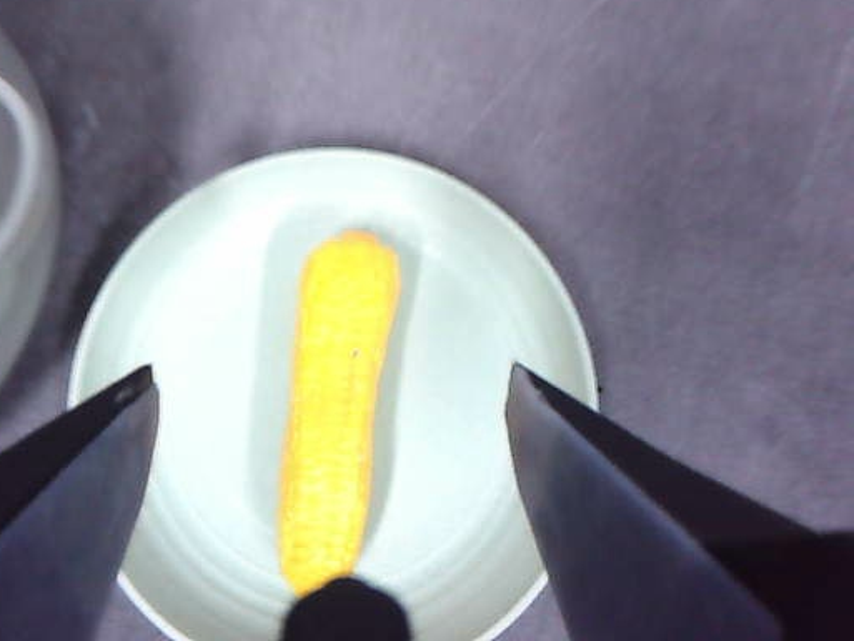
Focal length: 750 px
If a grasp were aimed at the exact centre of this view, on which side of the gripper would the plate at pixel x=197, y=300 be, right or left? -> left
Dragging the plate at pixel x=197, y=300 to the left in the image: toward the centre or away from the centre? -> away from the centre
